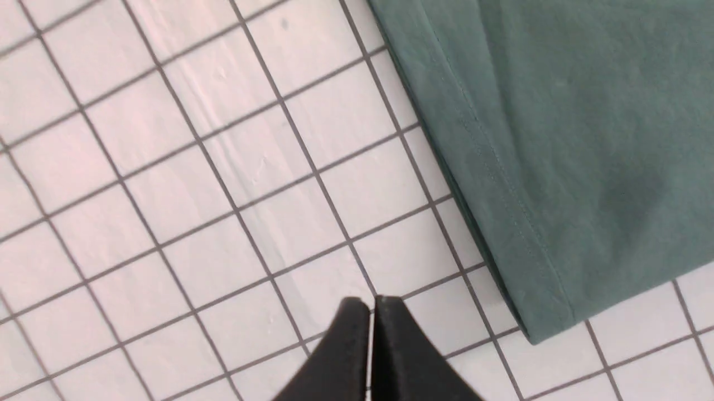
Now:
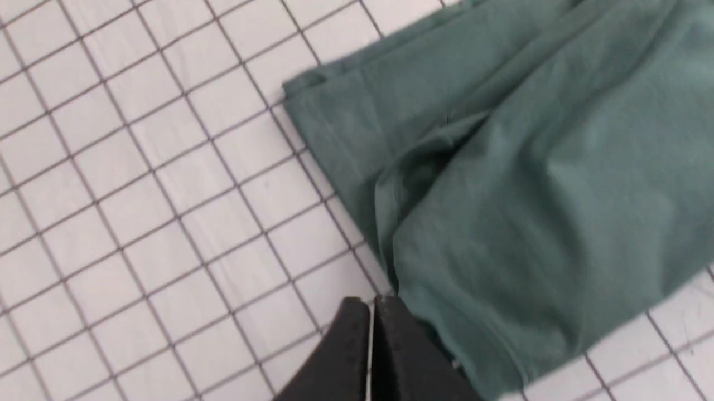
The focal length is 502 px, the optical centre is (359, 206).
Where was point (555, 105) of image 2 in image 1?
out of view
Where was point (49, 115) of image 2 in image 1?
out of view
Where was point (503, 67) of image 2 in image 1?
out of view
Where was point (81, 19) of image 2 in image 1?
out of view
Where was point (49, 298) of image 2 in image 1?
out of view
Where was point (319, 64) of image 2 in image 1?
out of view
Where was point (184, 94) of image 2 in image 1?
out of view
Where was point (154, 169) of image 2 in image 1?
out of view
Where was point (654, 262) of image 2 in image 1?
out of view
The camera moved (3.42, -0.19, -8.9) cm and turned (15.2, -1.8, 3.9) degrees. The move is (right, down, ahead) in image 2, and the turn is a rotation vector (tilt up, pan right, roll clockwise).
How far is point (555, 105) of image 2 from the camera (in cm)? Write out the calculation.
In image 1: out of view, so can't triangulate
Depth by eye ~ 28.5 cm
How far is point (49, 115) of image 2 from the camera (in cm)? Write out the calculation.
In image 1: out of view, so can't triangulate
Depth by eye ~ 36.7 cm
